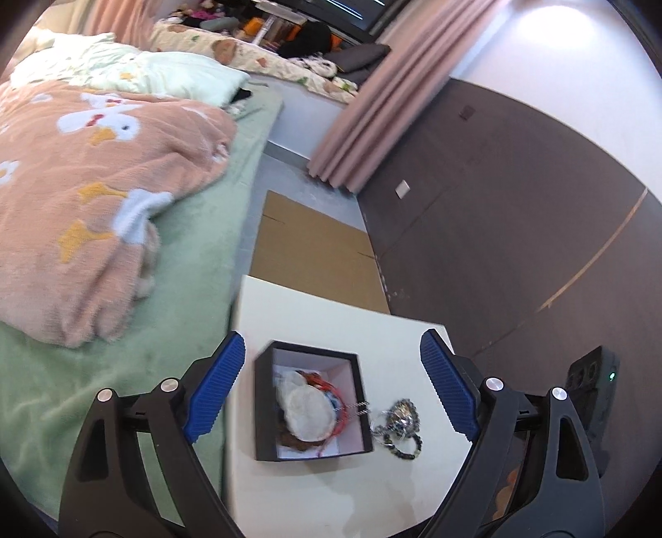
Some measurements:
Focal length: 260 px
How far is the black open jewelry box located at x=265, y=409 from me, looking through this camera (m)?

about 0.200 m

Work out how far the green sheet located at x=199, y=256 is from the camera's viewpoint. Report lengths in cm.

about 31.7 cm

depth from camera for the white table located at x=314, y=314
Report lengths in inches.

about 14.3 in

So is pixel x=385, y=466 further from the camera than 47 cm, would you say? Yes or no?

no

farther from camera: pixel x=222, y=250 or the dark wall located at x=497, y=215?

the dark wall located at x=497, y=215

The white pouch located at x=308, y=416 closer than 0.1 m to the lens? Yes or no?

no

